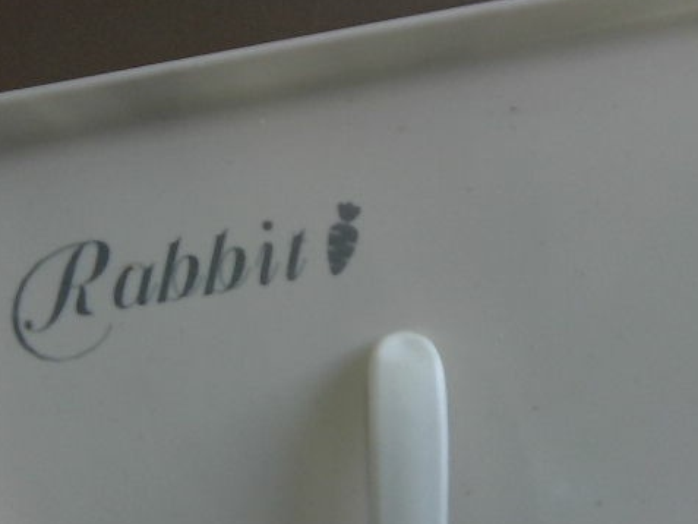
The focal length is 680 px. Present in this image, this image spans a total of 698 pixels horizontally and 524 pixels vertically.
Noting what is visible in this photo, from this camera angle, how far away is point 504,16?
6.00 inches

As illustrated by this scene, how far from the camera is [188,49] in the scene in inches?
6.48

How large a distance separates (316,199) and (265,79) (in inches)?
1.21

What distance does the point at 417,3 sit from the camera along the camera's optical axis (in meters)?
0.16

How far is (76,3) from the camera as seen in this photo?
0.17 m

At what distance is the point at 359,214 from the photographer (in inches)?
6.34

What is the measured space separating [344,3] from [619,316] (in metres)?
0.10

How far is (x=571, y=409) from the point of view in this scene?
0.16 metres

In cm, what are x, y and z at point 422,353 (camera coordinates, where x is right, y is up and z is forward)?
(1.7, -2.1, 15.9)

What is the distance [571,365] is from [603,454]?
0.071 ft

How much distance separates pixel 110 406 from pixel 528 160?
0.380 ft

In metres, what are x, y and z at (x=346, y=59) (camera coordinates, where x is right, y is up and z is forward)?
(-0.001, 0.047, 0.156)

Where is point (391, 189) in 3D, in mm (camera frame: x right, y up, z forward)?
(10, 17, 161)

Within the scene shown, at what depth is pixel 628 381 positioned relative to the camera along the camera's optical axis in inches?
6.25

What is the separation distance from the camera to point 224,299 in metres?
0.16

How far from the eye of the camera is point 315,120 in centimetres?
16.1

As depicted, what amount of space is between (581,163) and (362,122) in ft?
0.17

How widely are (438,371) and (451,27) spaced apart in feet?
0.26
